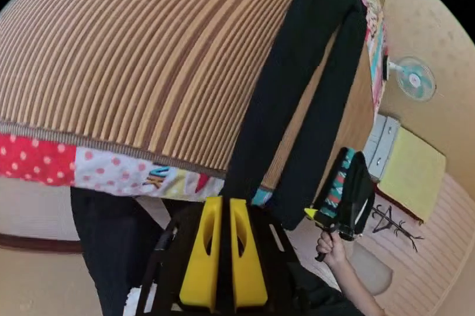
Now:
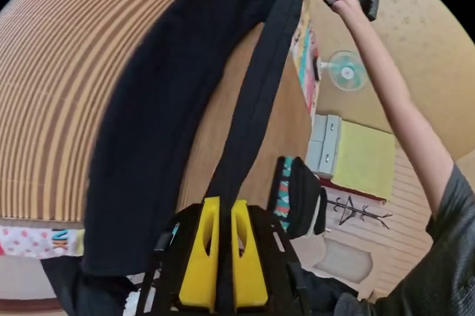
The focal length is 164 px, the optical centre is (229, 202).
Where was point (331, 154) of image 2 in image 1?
[384, 158]
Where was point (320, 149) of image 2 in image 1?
[374, 150]
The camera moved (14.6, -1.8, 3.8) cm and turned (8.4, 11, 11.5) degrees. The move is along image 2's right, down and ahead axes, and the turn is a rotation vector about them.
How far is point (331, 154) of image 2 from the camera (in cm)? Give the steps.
Same point in image 1: (384, 158)
Lens distortion: too large to triangulate
Depth by eye ≈ 168.7 cm
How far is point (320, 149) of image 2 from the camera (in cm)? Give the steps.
Same point in image 1: (374, 150)
Lens distortion: too large to triangulate
Depth by eye ≈ 175.5 cm
